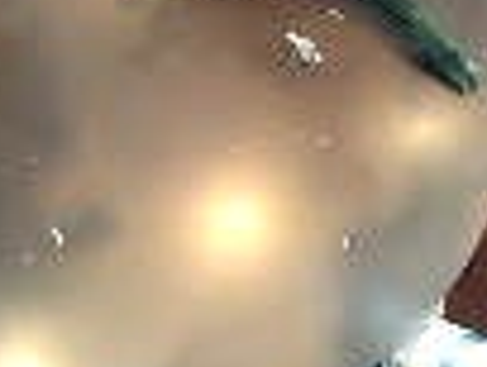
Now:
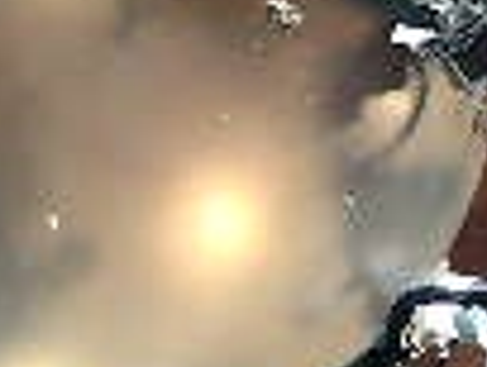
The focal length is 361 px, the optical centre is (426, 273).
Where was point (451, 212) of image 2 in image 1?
[455, 253]
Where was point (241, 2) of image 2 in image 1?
[269, 27]
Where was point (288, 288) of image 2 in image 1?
[283, 313]
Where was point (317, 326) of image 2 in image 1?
[306, 353]
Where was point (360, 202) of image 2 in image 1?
[362, 240]
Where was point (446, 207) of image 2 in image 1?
[451, 248]
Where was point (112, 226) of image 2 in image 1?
[117, 232]
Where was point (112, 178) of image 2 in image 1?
[122, 185]
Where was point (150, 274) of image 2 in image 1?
[148, 283]
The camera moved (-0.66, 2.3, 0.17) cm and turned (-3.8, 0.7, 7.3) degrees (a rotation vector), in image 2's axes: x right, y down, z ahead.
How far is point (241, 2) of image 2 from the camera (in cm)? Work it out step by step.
In image 1: (269, 27)
Lens distortion: too large to triangulate
Depth by eye ≈ 28.2 cm
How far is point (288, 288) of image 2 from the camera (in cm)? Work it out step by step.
In image 1: (283, 313)
Lens distortion: too large to triangulate
Depth by eye ≈ 37.9 cm
